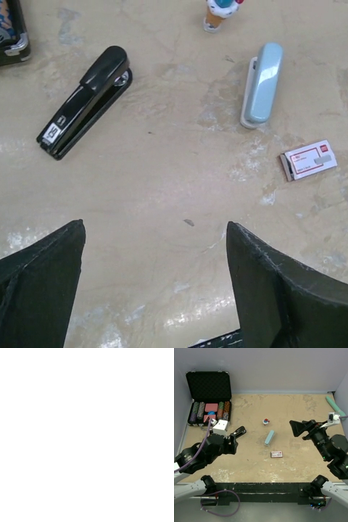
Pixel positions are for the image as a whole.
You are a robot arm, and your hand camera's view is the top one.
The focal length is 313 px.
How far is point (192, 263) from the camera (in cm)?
38.4
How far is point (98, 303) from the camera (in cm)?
36.1
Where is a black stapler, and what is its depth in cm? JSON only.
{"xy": [86, 101], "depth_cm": 35.5}
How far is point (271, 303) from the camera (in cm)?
8.5
